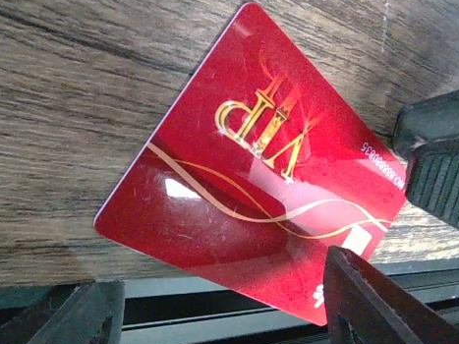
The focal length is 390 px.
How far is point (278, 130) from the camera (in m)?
0.087
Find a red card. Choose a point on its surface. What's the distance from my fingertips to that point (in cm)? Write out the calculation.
Where the fingertips would meet: at (224, 272), depth ≈ 9.5 cm
Red card: at (260, 172), depth ≈ 8.8 cm
Ahead = object depth − fingertip depth = 8.8 − 9.5 = -0.7 cm
Right of the fingertips ≈ 0.8 cm
Down from the fingertips ≈ -2.5 cm
Straight-line distance = √(ahead² + right² + down²) = √((-0.7)² + 0.8² + (-2.5)²) = 2.7 cm
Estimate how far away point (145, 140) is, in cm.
7.2
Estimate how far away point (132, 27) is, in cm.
6.5
